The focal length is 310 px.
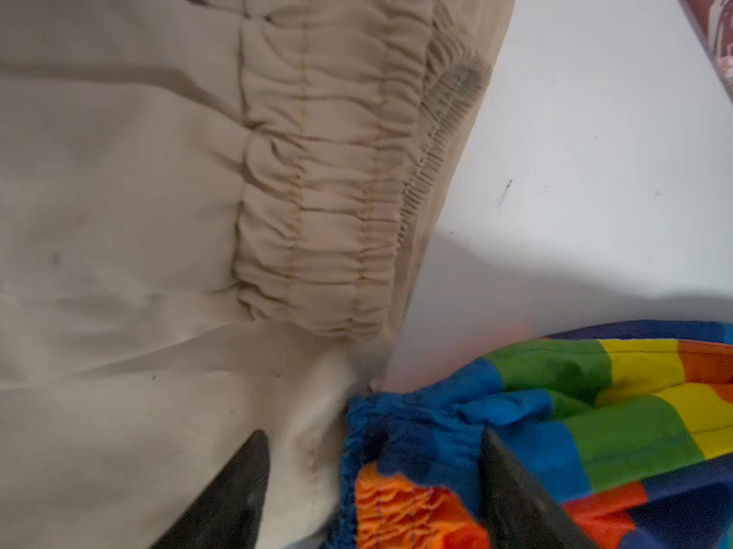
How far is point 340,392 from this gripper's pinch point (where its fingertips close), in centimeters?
2.9

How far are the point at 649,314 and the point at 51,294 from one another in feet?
0.942

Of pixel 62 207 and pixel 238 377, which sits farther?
pixel 238 377

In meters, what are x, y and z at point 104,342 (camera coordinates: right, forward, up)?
(-0.067, 0.080, -0.016)

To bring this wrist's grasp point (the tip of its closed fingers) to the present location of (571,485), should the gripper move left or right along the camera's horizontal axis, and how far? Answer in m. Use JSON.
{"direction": "right", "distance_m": 0.069}

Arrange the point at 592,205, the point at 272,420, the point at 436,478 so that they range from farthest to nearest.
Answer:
1. the point at 592,205
2. the point at 272,420
3. the point at 436,478

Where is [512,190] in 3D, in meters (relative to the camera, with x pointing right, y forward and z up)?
(0.073, 0.152, 0.040)

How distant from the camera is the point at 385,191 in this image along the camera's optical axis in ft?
0.258

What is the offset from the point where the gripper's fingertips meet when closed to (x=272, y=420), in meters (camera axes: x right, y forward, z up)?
(-0.034, 0.017, 0.000)

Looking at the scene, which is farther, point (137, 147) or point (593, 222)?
point (593, 222)

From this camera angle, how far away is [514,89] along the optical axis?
0.144m

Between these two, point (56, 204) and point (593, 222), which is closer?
point (56, 204)

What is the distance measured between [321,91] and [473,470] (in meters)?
0.104

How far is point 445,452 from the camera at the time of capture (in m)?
0.095

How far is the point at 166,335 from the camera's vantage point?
0.280ft

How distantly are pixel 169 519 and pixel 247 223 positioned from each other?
95 millimetres

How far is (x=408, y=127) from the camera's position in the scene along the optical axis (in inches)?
2.98

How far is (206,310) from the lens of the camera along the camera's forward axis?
0.081 m

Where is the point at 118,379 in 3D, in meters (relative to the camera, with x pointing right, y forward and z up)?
(-0.077, 0.097, -0.030)

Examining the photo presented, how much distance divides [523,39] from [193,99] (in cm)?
15.2

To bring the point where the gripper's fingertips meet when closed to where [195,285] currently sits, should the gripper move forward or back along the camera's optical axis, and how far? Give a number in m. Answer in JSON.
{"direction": "back", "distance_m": 0.021}

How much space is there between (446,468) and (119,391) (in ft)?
0.337

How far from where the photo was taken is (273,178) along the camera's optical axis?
7.0cm

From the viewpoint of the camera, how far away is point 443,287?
0.148 metres

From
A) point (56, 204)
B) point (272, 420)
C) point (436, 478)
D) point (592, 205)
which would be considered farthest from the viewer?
point (592, 205)

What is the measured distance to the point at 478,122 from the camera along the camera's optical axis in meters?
0.141
